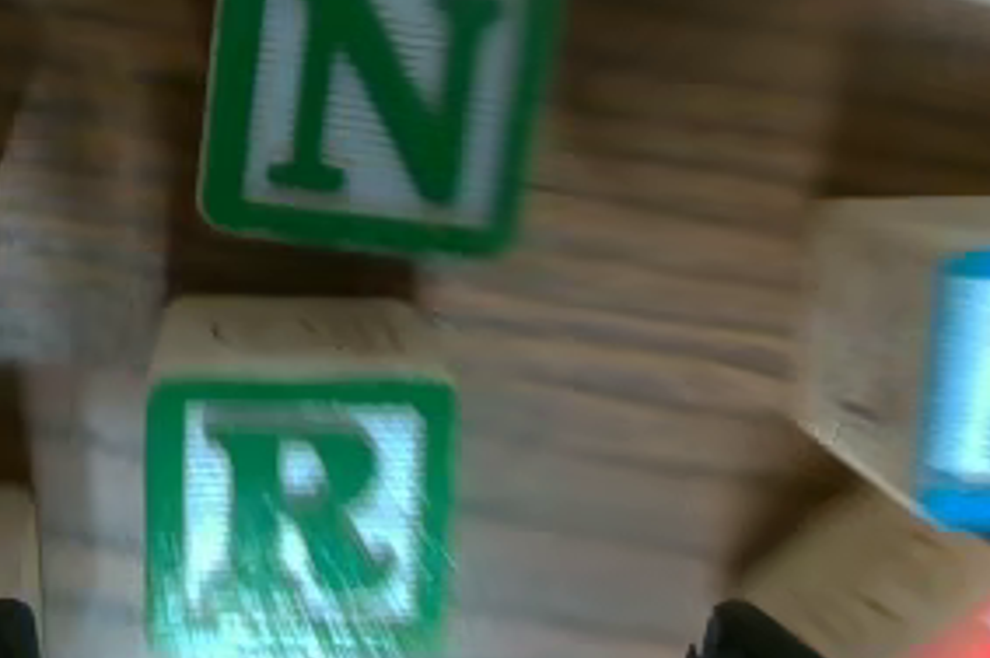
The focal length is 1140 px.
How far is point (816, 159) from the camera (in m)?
0.139
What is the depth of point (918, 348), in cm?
11.8
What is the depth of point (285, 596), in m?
0.112
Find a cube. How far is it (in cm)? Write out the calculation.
Pixel: (386, 40)
Edges: (214, 58), (540, 105)
Span in pixels = sqrt((540 - 214)^2 + (105 - 58)^2) = 329 px
Actual span: about 3.0 cm
Depth = focal length * actual span / span in pixels = 1140 * 3.0 / 329 = 10.4 cm
